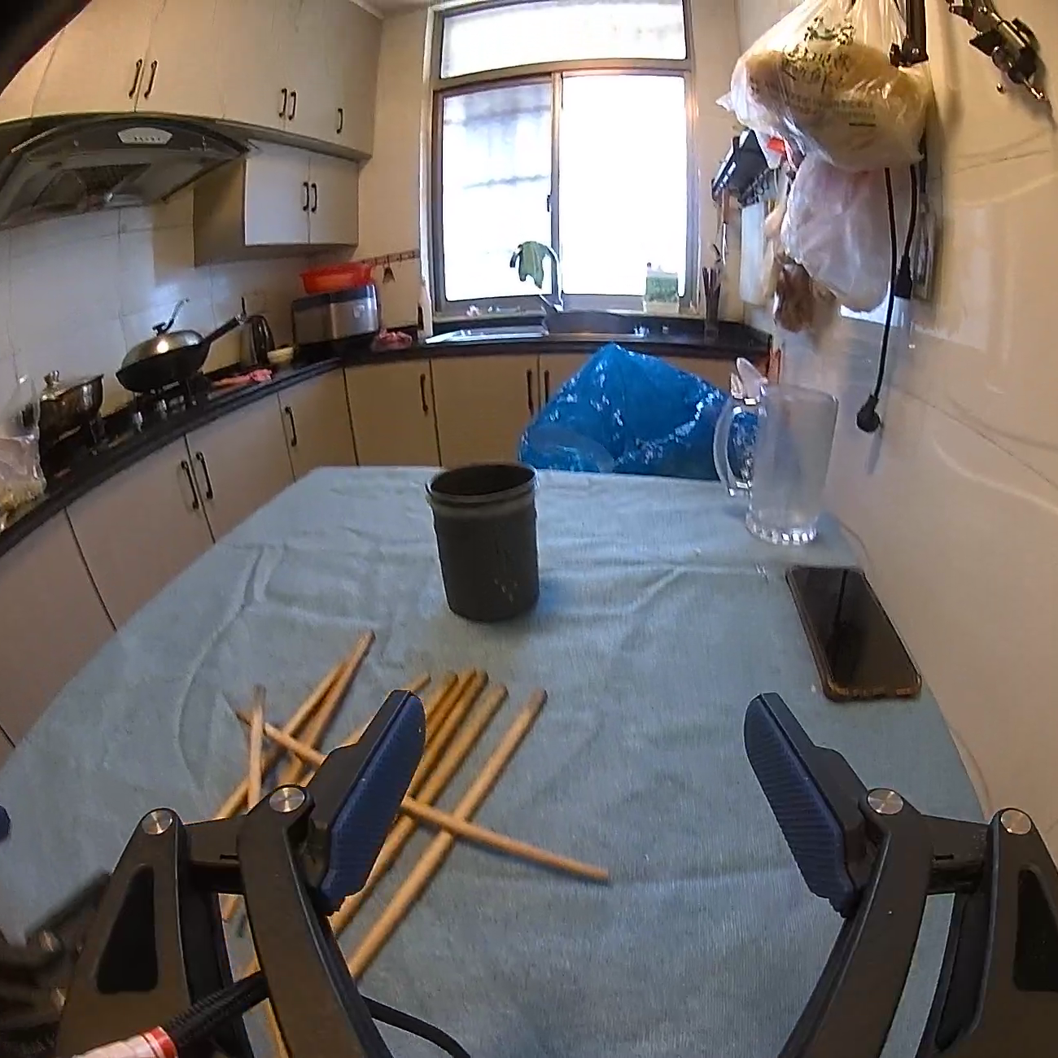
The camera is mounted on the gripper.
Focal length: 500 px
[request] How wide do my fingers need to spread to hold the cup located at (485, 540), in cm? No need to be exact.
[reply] 7 cm
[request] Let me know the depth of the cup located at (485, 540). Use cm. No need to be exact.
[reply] 34 cm
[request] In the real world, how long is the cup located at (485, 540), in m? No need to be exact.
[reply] 0.12 m
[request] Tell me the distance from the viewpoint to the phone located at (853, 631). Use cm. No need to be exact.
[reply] 35 cm
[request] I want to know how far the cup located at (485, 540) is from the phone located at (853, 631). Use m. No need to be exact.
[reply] 0.28 m
